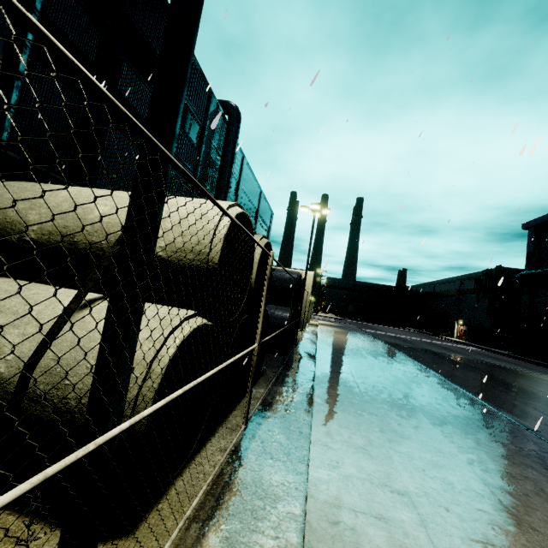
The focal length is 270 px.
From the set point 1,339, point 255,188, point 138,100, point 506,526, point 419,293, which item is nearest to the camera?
point 1,339

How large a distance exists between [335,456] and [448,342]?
4100 cm

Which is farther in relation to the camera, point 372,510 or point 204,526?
point 372,510

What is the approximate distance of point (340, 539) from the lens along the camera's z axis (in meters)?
2.60

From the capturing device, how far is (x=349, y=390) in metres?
7.39

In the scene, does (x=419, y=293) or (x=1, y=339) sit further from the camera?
(x=419, y=293)

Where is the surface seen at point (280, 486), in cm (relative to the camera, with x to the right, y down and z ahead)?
(8, 269, 346)

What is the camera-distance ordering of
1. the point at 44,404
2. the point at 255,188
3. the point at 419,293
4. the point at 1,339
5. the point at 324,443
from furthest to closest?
1. the point at 419,293
2. the point at 255,188
3. the point at 324,443
4. the point at 1,339
5. the point at 44,404

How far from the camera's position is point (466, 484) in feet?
12.6

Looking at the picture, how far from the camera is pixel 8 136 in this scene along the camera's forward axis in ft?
21.0

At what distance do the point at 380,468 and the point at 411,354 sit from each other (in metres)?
17.7

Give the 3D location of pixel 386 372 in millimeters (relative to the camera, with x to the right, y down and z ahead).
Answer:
(4283, 3762, 10422)

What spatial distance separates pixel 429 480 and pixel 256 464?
2.40 m

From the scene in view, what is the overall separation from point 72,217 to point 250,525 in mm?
4496

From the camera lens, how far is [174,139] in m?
2.17

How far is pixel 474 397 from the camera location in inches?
341

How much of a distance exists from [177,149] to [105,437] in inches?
664

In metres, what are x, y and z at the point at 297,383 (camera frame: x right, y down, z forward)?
(0.68, 3.15, 7.91)

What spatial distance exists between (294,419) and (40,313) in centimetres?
459

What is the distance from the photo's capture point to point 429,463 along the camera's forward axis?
425cm

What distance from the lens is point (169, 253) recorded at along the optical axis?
364 cm

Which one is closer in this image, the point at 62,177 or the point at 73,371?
the point at 73,371

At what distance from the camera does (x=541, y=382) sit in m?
15.8
